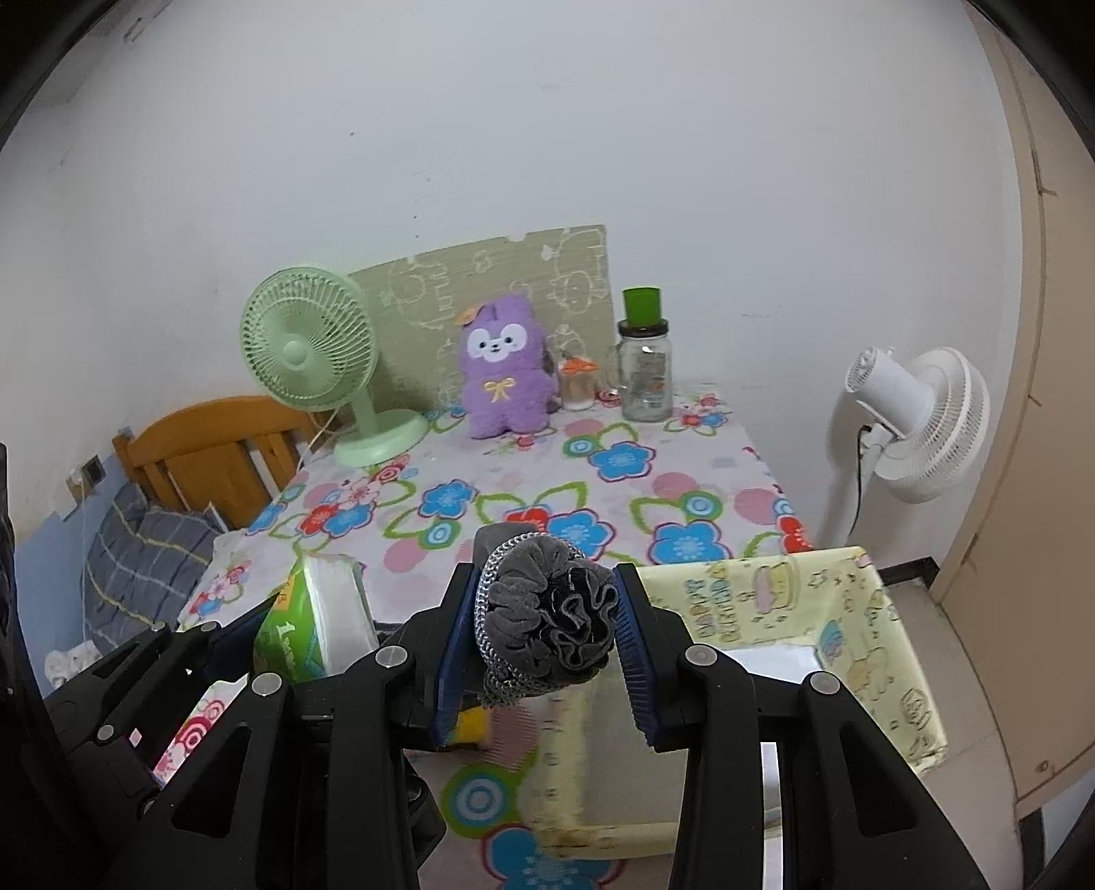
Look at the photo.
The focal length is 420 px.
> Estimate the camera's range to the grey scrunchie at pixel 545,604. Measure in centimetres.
9.7 centimetres.
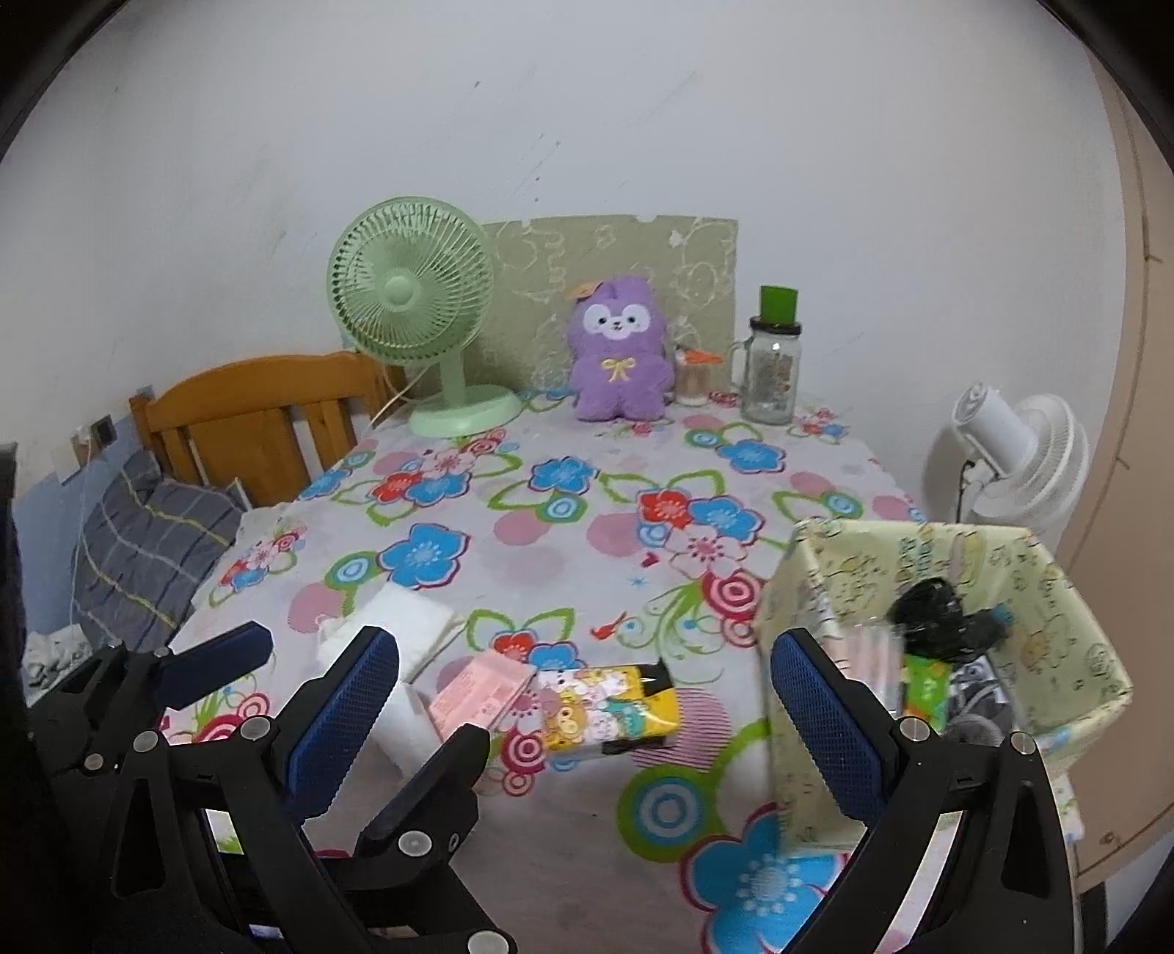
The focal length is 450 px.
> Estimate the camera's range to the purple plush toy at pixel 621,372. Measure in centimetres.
56.8 centimetres.
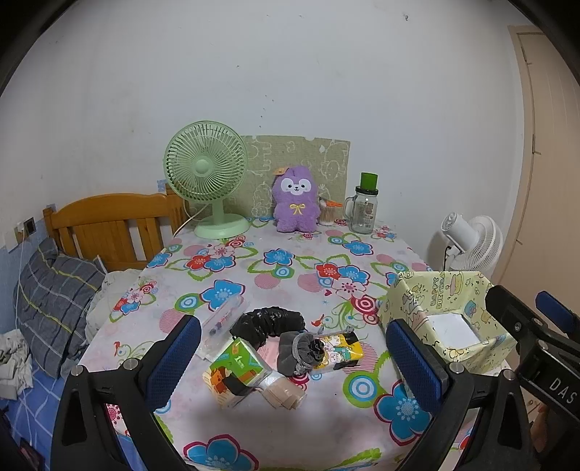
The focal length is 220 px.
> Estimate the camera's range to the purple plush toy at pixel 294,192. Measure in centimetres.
63.8 centimetres.
